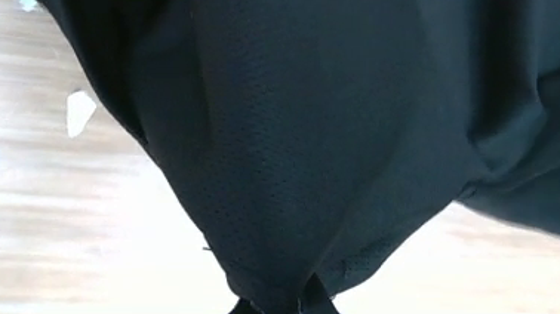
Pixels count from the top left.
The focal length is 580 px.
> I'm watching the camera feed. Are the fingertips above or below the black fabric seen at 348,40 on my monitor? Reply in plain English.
In the picture, the fingertips are below the black fabric seen at 348,40.
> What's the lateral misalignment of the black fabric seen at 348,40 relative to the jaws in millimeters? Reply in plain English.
Around 21mm to the right.
